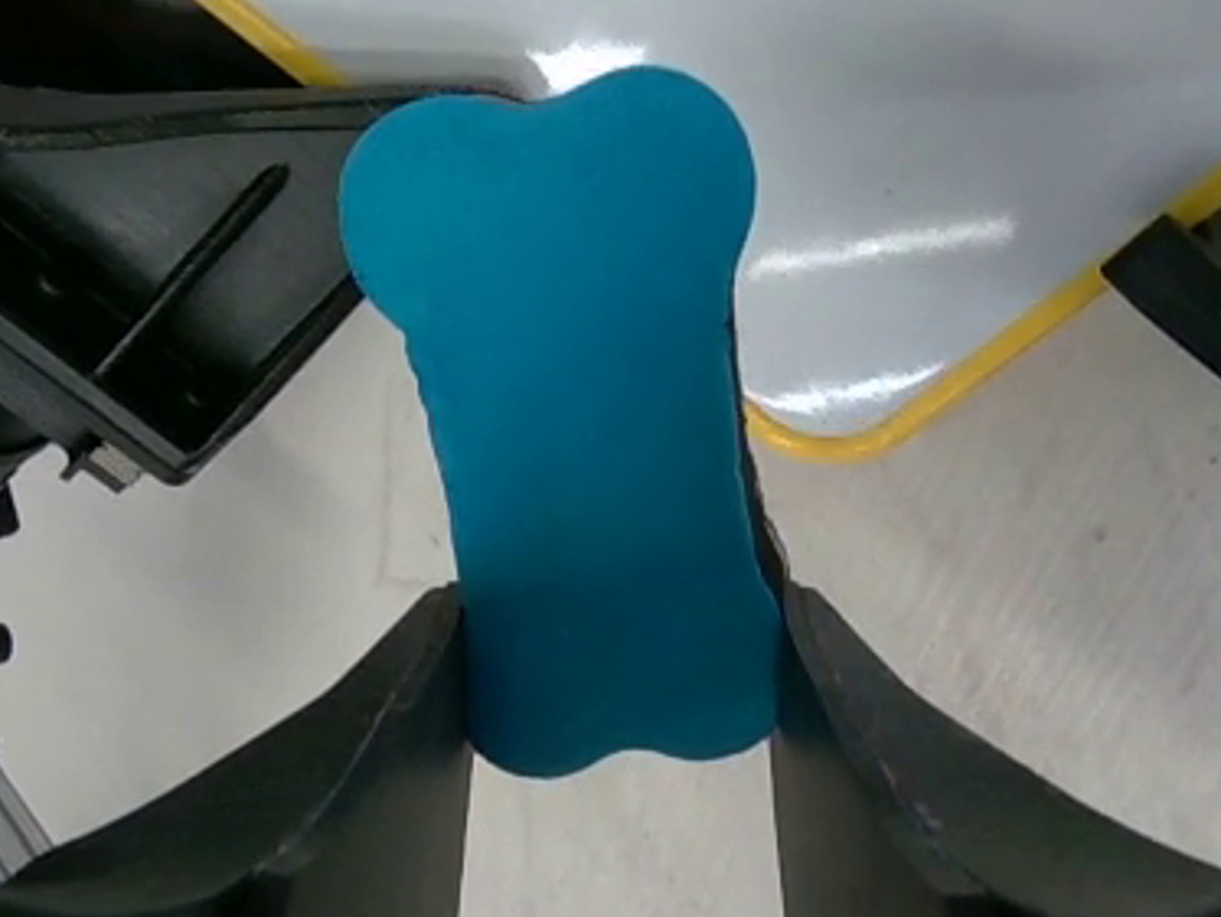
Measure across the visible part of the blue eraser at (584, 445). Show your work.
Physical size ≈ 6.9 cm
Edge pixels: (533, 107), (630, 749)
Apparent size = √((630 - 533)² + (749 - 107)²) = 649 px
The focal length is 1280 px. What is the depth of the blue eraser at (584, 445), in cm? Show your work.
Distance from the camera = focal length · physical size / apparent size = 1280 · 6.9 / 649 = 13.6 cm
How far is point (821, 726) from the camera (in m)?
0.107
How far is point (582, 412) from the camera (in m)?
0.131
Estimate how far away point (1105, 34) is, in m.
0.192
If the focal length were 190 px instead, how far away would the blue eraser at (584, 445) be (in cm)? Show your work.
Distance from the camera = focal length · physical size / apparent size = 190 · 6.9 / 649 = 2.0 cm
